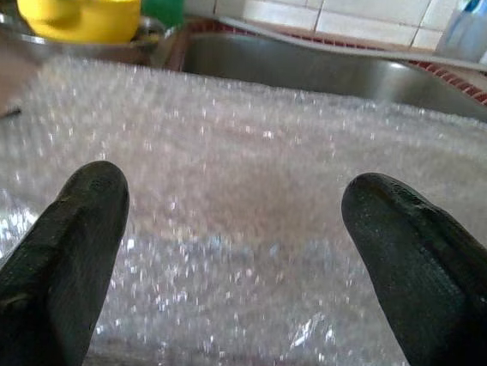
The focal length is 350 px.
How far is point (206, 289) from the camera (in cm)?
14.8
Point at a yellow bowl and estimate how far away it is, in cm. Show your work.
Pixel: (78, 19)
Endpoints: (18, 7), (139, 13)
Apparent span = sqrt((139 - 18)**2 + (13 - 7)**2) = 121 px
Actual span ~ 10.0 cm
Distance from the camera = focal length * actual span / apparent span = 350 * 10.0 / 121 = 28.9 cm
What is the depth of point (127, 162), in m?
0.177
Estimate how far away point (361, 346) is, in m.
0.151
